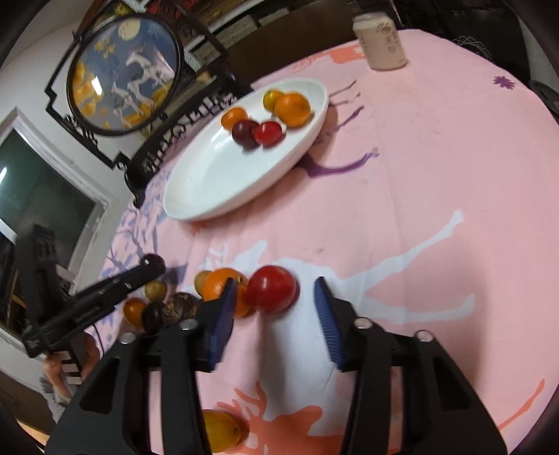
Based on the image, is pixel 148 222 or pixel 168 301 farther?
pixel 148 222

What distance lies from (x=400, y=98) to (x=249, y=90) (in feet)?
1.012

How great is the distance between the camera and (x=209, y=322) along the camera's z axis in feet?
0.264

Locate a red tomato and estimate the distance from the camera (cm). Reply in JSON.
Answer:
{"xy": [271, 289], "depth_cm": 12.3}

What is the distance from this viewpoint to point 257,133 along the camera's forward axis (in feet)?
0.737

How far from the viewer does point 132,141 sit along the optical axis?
118.0cm

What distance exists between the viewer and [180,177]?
1.007 feet

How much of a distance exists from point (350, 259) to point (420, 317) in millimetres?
58

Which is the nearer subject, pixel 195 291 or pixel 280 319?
pixel 280 319

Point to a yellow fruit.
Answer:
[220, 431]

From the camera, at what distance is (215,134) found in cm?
34.0

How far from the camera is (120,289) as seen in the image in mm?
154

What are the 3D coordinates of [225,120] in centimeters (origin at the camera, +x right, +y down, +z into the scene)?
(-8.2, -17.2, 30.7)

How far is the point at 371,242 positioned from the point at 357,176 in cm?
5.8

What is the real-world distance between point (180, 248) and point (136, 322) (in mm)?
109

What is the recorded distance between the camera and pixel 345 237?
139mm

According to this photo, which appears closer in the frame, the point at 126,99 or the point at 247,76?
the point at 126,99

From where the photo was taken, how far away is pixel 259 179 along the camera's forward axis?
6.54 inches

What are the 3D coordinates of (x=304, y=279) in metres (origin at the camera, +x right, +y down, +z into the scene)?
(0.019, 0.034, 0.141)
